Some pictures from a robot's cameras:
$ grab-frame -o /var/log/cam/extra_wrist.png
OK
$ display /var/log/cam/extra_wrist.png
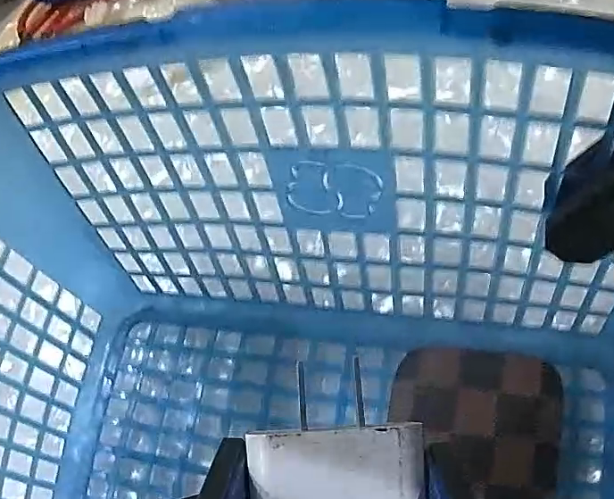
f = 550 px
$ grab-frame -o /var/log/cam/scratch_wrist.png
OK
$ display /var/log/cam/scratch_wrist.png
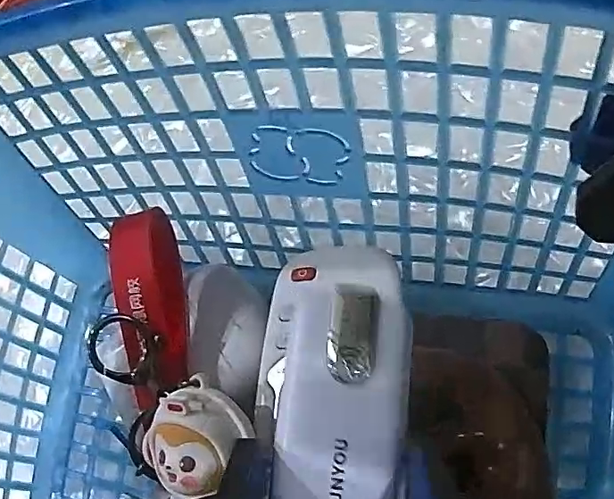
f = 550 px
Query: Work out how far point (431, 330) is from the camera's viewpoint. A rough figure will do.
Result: 7 in.
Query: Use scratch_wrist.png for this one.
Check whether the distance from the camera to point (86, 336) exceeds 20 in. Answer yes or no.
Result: No.
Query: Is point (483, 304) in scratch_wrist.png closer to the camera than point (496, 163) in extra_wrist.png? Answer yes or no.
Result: No.
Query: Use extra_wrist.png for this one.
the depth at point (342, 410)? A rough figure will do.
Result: 8 in.
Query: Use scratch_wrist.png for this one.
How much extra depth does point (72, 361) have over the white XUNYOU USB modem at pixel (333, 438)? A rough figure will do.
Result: 4 in.
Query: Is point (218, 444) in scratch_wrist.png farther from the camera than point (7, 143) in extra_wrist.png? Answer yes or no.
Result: No.
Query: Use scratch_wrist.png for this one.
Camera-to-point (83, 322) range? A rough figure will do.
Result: 9 in.
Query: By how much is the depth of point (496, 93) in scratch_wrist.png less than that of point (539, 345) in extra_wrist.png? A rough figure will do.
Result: 3 in.
